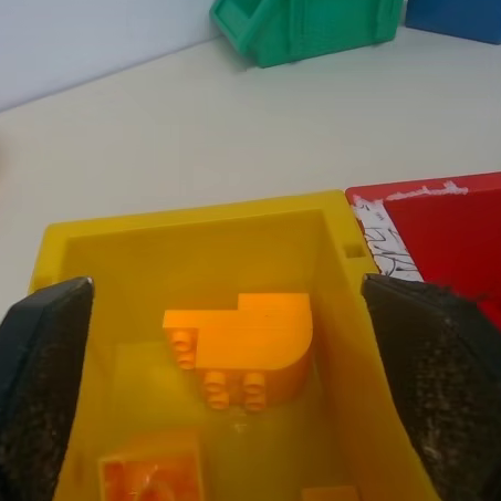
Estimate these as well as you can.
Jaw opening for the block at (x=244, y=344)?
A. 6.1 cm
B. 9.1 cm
A
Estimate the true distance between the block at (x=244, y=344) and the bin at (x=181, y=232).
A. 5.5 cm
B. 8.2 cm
A
